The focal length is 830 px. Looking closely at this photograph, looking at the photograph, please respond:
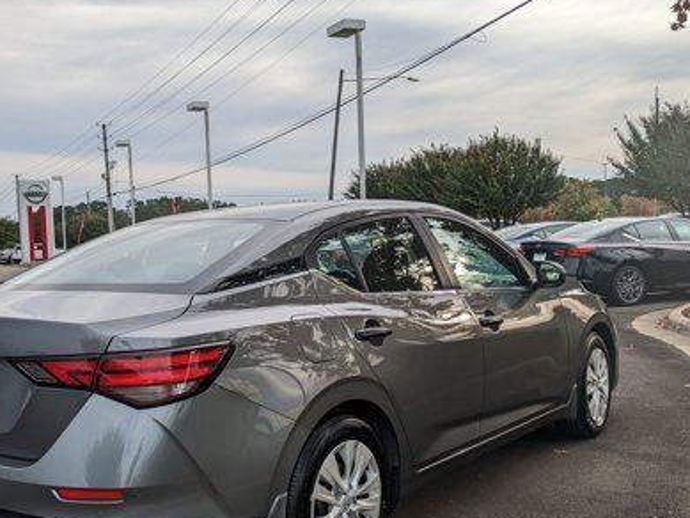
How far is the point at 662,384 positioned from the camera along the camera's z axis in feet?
23.5

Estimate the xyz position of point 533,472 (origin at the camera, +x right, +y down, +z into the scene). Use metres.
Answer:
(1.05, 1.20, 4.73)

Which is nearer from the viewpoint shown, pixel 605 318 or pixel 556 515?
pixel 556 515

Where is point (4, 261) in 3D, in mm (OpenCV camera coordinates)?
(-24570, 174, 58625)

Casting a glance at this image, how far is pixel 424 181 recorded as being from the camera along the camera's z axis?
143ft

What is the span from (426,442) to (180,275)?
1336mm

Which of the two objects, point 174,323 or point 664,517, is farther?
point 664,517

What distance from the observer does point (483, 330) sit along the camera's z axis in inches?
163

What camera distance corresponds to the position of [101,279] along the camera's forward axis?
337 centimetres

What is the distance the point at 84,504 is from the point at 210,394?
1.70 ft

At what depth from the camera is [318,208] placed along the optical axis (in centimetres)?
382

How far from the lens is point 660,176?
27.7 meters

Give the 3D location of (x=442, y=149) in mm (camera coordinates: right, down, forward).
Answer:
(5079, -5717, 44650)

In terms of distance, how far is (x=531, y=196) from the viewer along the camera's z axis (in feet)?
125

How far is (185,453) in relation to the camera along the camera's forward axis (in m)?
2.60

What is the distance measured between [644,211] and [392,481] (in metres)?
50.2

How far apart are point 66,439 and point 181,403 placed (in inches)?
15.1

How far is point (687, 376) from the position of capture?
292 inches

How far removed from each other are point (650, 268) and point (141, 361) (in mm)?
11738

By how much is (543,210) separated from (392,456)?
39234 mm

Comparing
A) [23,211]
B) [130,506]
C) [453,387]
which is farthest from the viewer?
[23,211]

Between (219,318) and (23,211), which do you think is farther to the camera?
(23,211)

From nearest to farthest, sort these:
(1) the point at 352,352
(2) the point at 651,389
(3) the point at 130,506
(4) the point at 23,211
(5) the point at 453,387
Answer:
(3) the point at 130,506, (1) the point at 352,352, (5) the point at 453,387, (2) the point at 651,389, (4) the point at 23,211
